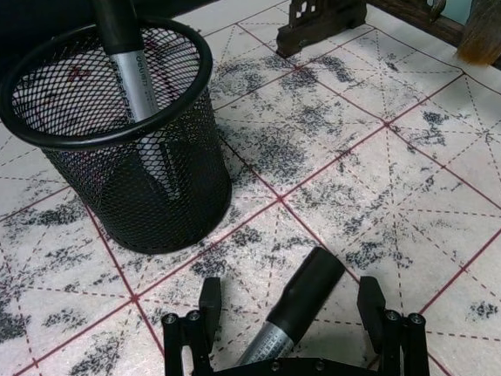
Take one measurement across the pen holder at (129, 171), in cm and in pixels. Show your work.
Physical span ≈ 12.4 cm
Edges: (60, 36), (225, 209)
Span in the image = √((225 - 60)² + (209 - 36)²) = 239 px
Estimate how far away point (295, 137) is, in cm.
24.9
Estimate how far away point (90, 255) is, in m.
0.20
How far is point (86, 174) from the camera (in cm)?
14.2
